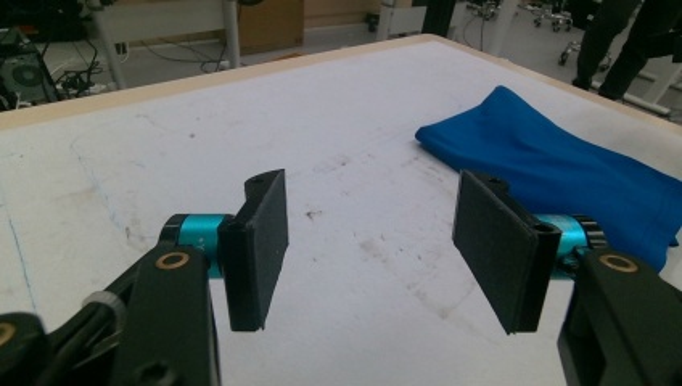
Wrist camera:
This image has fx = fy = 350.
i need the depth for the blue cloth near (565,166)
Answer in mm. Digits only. 354
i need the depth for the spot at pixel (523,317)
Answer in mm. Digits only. 76
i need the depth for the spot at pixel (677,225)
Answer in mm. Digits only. 294
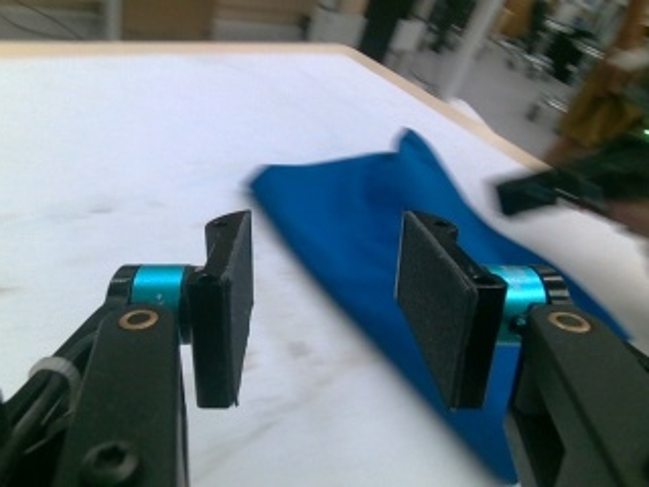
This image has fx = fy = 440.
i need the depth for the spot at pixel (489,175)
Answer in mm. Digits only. 477
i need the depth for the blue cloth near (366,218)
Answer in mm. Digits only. 312
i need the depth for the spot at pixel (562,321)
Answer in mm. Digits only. 76
